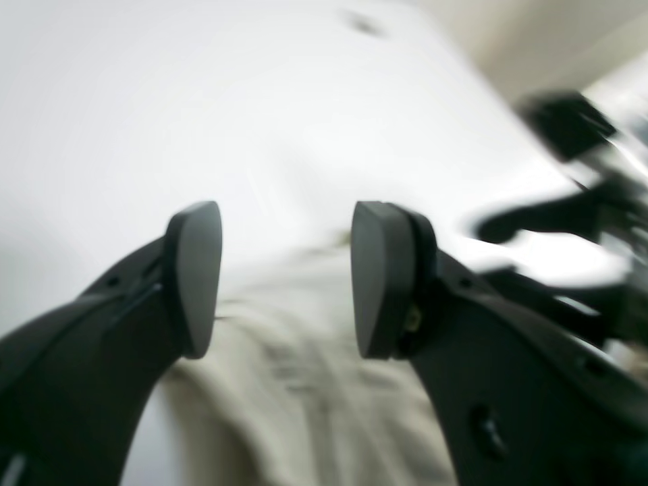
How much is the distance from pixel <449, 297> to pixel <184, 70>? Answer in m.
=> 0.384 meters
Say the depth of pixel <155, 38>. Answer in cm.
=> 37.4 centimeters
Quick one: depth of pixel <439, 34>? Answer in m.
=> 0.713 meters
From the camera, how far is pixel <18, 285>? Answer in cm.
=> 21.3 centimeters
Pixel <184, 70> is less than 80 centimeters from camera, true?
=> yes
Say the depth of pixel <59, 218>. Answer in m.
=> 0.242 meters
